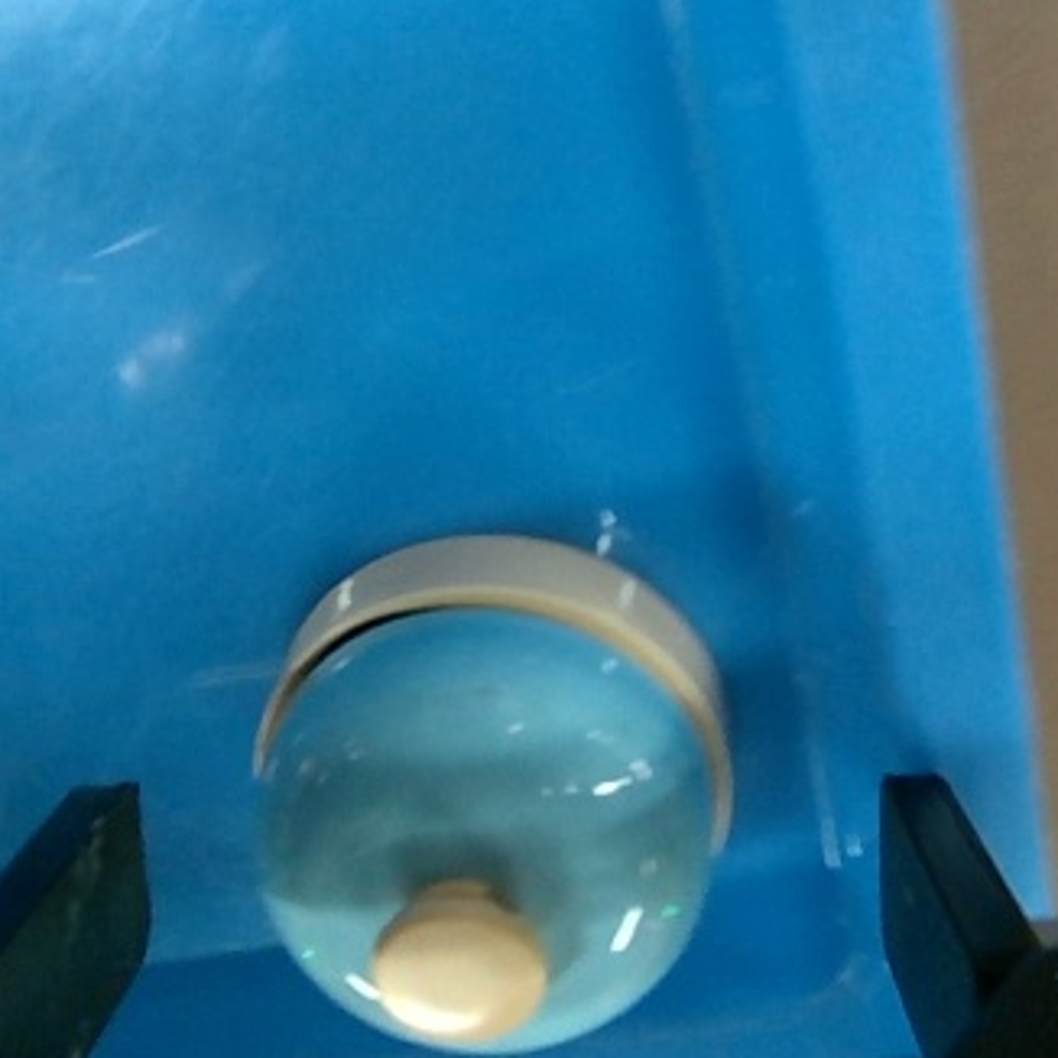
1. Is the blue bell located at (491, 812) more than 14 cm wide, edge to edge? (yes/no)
no
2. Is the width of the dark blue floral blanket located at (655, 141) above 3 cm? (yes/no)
I can't see the dark blue floral blanket here.
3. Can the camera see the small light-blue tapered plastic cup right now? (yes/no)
no
